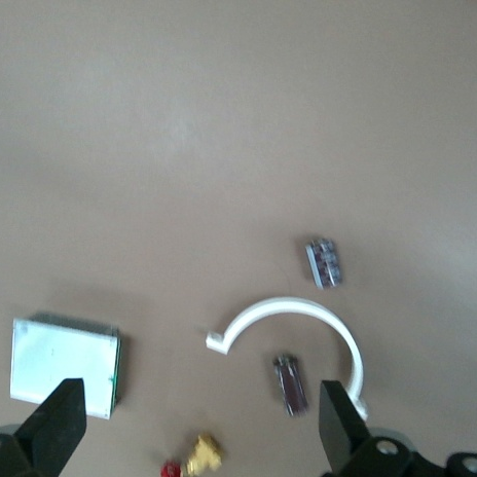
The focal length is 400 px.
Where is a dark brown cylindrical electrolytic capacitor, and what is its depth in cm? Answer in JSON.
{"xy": [287, 370], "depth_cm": 45.1}
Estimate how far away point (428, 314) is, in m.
0.45
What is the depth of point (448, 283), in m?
0.44
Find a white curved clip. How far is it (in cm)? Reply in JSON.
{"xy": [220, 343], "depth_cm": 45.5}
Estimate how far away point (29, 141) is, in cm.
46.9
